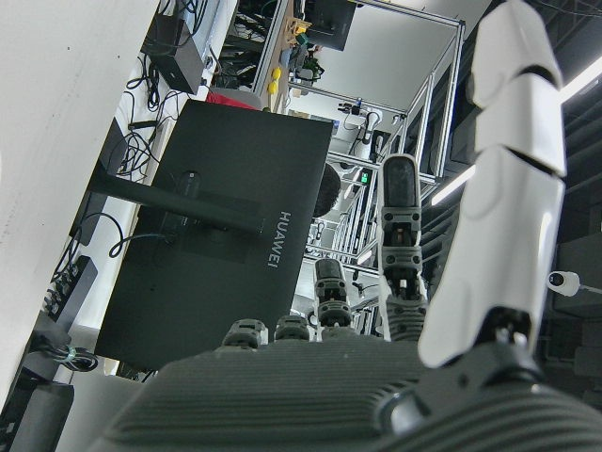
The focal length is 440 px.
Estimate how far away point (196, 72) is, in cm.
106.3
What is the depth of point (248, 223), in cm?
74.1
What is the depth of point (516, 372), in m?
0.07
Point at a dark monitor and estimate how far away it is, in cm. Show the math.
Position in the image: (249, 162)
Opposite edges: (138, 219), (300, 262)
Apparent size = √((300 − 138)² + (262 − 219)²) = 168 px
True size ≈ 31.8 cm
Depth = focal length × true size ÷ apparent size = 440 × 31.8 ÷ 168 = 83.3 cm
